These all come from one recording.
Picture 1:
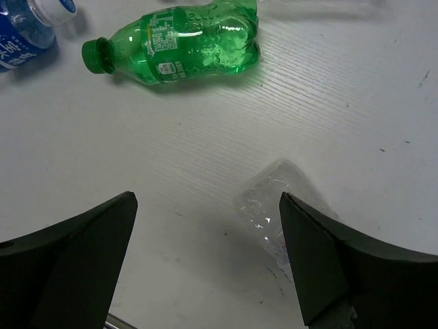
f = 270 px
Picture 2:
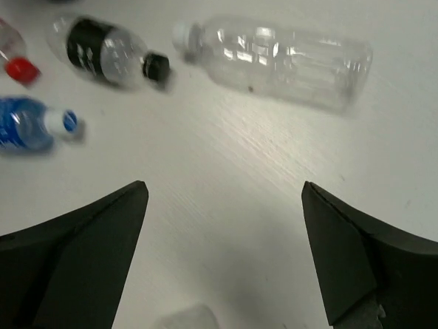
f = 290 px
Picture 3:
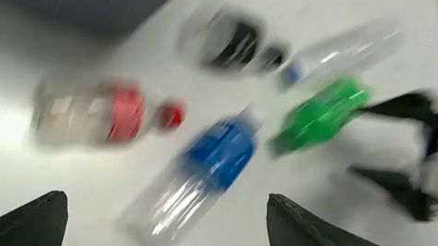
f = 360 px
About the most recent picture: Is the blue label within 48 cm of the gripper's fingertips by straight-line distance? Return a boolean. true
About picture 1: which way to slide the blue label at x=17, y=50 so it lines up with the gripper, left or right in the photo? right
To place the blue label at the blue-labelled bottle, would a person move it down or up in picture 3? down
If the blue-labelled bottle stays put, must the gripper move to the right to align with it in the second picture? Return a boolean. false
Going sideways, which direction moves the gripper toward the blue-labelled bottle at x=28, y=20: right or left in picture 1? left
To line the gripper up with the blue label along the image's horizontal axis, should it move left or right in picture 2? left
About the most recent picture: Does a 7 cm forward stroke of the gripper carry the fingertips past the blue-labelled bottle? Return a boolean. false
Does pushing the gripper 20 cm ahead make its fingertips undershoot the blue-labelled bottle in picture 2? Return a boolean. false
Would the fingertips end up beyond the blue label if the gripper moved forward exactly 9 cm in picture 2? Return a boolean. false
